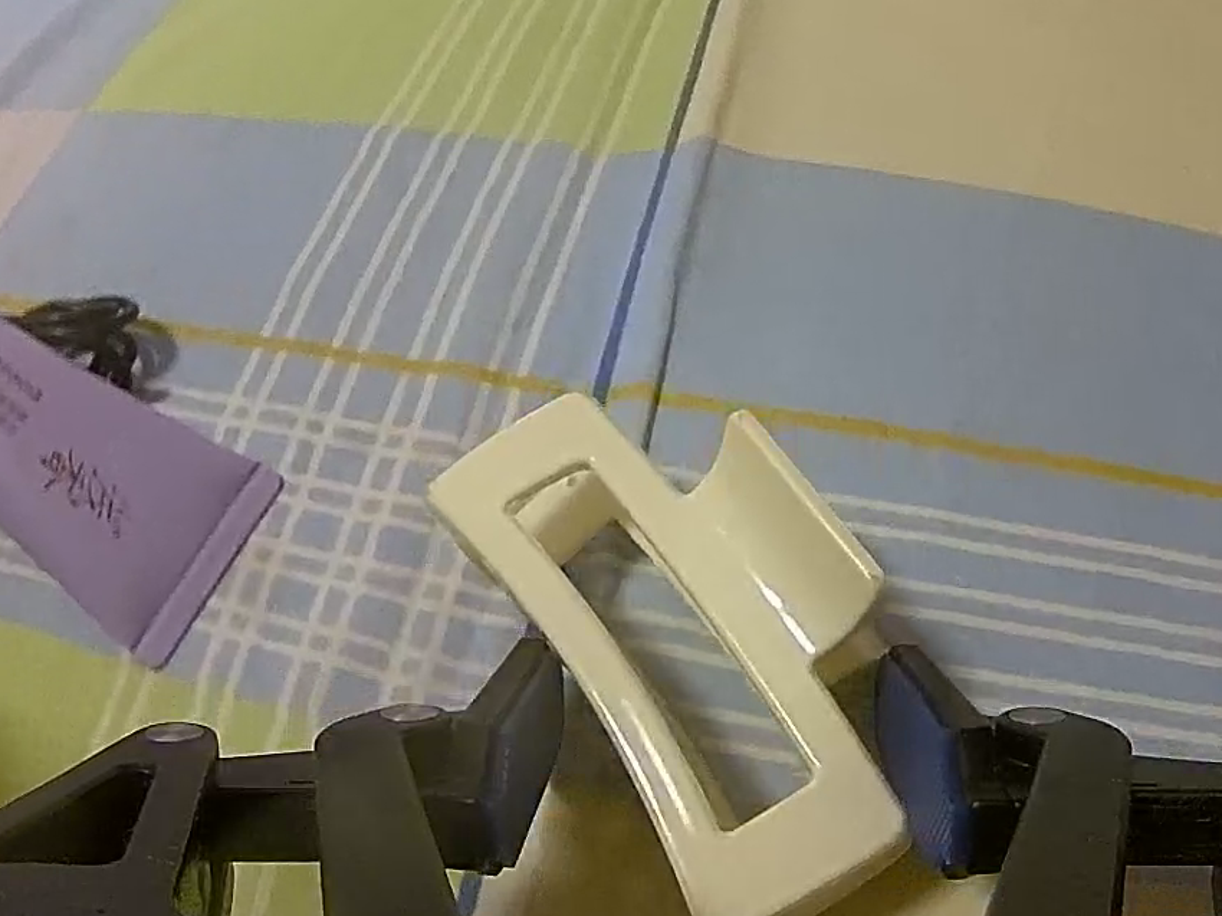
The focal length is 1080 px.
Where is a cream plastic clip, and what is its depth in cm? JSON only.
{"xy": [759, 555], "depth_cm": 14.3}
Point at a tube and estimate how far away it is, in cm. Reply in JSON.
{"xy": [135, 509], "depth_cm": 18.2}
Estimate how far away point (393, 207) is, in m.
0.241
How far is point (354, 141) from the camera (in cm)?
25.5
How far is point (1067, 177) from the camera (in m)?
0.240
